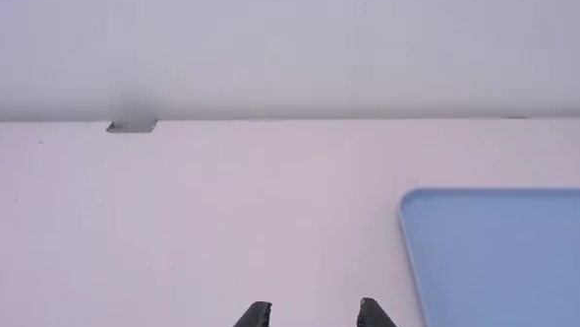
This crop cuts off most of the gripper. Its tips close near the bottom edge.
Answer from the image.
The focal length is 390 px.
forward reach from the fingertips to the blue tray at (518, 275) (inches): 8.4
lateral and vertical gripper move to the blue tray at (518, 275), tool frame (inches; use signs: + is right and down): +7.5, +6.4
